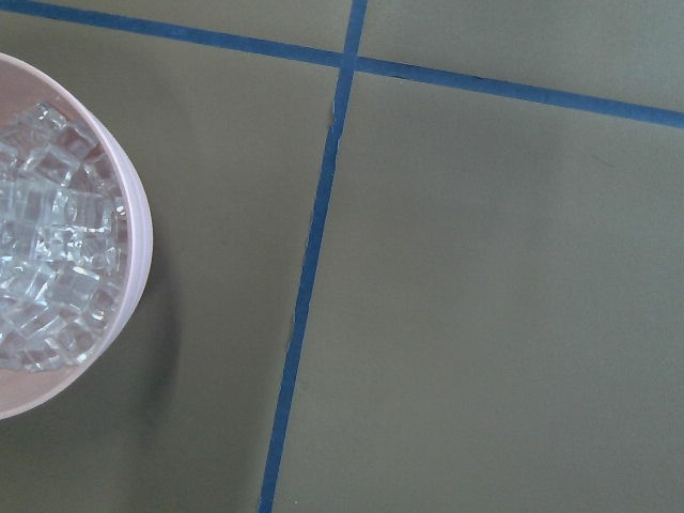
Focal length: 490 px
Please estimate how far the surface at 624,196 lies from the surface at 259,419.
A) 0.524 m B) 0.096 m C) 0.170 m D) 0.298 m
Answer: D
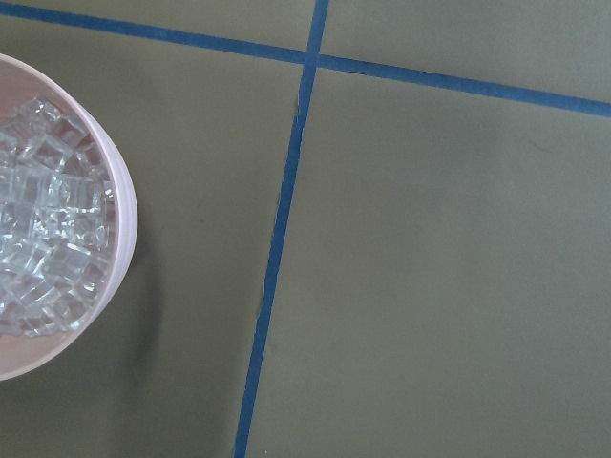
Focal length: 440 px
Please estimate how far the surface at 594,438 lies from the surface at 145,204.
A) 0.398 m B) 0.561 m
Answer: A
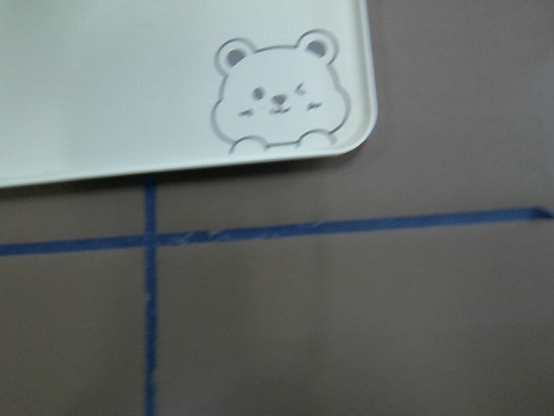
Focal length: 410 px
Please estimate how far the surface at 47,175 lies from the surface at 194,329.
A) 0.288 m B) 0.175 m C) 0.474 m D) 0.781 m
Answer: B
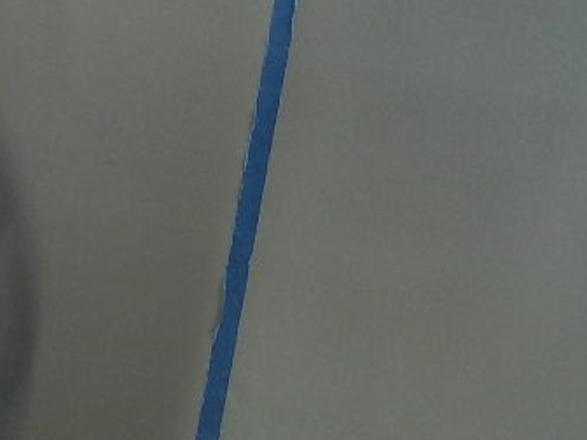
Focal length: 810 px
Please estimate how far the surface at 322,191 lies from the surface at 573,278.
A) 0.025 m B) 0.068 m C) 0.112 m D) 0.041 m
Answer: C
